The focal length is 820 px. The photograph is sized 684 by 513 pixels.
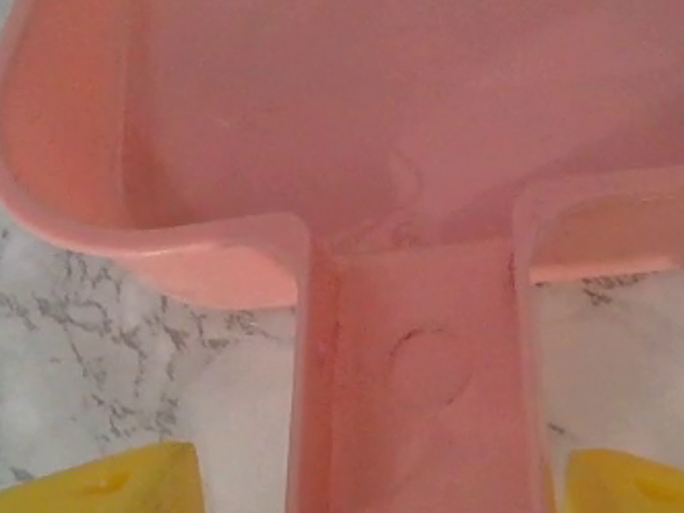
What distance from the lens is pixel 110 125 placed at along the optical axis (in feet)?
0.484

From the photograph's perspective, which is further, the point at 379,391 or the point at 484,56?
the point at 484,56

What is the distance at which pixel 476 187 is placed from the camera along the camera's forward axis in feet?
0.417

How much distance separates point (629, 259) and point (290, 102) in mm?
65

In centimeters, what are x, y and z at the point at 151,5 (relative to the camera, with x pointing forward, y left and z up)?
(15.9, 3.8, 5.0)

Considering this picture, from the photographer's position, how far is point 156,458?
86mm

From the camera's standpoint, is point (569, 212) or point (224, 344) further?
point (224, 344)

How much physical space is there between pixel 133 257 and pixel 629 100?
8.0 cm

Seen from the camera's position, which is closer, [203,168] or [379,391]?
[379,391]

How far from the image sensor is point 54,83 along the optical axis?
0.446 ft

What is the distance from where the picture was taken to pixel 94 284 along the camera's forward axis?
0.473 ft

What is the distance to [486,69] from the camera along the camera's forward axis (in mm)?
136

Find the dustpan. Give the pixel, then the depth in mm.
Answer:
[441, 42], 140 mm

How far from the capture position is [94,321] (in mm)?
142

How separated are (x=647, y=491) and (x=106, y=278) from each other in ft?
0.319

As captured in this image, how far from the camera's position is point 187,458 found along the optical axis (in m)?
0.088

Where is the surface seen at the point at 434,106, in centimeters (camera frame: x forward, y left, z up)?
(13.6, -1.6, 2.5)

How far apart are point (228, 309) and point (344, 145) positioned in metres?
0.033
